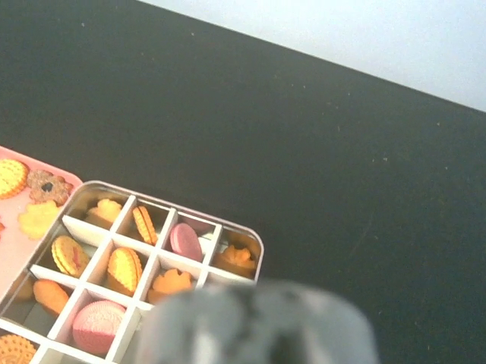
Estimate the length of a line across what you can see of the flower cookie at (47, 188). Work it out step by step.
True size ≈ 3.2 cm
Edge pixels: (42, 202), (53, 174)
Apparent size = √((53 - 42)² + (202 - 174)²) = 30 px
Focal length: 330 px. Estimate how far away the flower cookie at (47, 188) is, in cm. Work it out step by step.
Depth = focal length · true size / apparent size = 330 · 3.2 / 30 = 35.2 cm
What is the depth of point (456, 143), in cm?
49.0
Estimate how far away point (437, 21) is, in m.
0.48
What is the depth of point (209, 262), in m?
0.29
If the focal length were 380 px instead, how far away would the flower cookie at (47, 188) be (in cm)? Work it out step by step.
Depth = focal length · true size / apparent size = 380 · 3.2 / 30 = 40.5 cm
